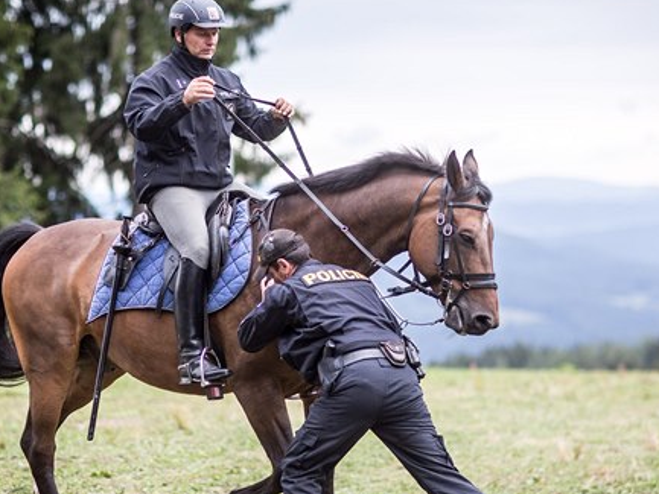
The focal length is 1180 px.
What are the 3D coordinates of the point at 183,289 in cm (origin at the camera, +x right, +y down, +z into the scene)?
(-83, 24, 671)

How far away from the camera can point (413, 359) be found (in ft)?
19.9

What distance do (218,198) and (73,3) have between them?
23.1 meters

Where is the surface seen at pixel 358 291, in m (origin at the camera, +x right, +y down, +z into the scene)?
(0.15, 0.23, 6.12)

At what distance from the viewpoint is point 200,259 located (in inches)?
265

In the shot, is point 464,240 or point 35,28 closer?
point 464,240

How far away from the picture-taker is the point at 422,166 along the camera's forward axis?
6827 mm

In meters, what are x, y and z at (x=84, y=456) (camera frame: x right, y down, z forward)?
(-2.23, 1.91, 10.76)

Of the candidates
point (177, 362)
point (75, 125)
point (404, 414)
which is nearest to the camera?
point (404, 414)

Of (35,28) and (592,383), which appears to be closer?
(592,383)

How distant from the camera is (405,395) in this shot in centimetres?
589

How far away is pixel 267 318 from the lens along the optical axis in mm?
6002

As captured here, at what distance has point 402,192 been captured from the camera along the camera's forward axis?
6.73 metres

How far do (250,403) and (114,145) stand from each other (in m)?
23.5

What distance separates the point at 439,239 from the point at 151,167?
1849 mm

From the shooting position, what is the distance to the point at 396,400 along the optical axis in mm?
5862

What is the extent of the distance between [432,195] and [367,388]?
1.33 m

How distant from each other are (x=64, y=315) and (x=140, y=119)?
165 cm

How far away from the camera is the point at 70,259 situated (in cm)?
780

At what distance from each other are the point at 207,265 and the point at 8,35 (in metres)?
20.6

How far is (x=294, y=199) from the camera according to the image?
6.98m

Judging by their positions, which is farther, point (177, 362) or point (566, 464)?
point (566, 464)

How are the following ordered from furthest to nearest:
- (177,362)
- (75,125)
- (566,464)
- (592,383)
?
(75,125)
(592,383)
(566,464)
(177,362)
